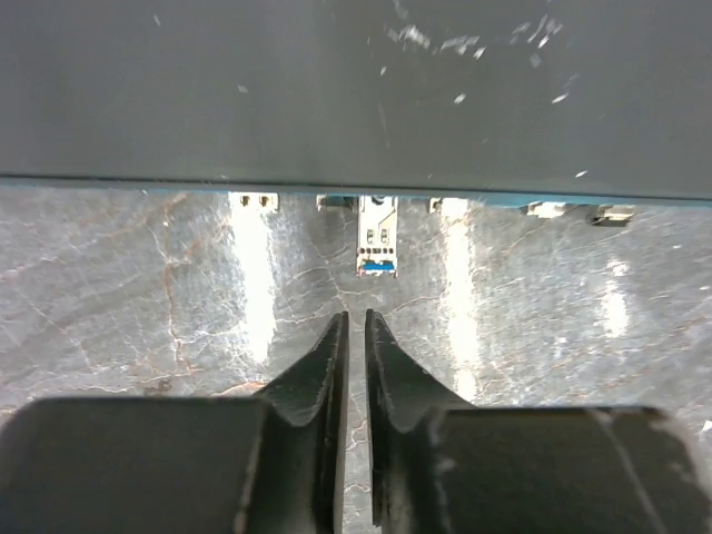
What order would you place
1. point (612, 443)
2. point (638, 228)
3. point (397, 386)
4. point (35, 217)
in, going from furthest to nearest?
point (638, 228)
point (35, 217)
point (397, 386)
point (612, 443)

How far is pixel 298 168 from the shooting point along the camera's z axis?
132 mm

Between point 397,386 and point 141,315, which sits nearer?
point 397,386

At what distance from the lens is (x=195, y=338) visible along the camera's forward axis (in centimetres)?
18.5

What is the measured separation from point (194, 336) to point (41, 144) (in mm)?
91

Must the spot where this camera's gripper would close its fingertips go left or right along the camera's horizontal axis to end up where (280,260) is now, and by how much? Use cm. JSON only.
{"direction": "left", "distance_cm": 3.2}

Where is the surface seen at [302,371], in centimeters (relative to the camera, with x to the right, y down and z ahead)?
(-1.3, 2.2, 9.3)

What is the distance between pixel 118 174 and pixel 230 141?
0.04 m

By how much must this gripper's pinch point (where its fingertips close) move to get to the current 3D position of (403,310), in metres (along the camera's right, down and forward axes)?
(0.020, 0.000, 0.040)

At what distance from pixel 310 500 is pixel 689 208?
206mm

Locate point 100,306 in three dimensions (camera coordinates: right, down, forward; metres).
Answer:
(-0.108, 0.016, 0.179)

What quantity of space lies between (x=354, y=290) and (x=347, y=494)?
10.2 cm

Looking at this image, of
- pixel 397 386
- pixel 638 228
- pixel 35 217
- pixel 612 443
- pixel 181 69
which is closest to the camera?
pixel 612 443

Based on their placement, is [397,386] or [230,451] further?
[397,386]

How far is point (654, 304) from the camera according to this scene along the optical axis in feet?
0.65

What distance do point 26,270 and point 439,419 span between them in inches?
7.72

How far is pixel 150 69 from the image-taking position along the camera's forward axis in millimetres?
122

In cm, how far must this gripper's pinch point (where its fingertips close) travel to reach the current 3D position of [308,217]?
5.2

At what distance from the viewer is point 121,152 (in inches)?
4.98

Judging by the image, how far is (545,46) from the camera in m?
0.13

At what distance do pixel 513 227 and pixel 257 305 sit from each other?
113 millimetres

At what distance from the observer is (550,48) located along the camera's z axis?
129 mm

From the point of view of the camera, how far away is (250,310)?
184 millimetres

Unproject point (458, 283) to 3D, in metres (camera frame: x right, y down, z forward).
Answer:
(0.042, 0.006, 0.189)

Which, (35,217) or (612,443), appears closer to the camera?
(612,443)

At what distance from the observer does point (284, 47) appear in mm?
123

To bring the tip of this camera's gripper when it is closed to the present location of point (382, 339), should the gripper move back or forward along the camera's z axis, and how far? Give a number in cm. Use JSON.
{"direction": "back", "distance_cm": 3.6}
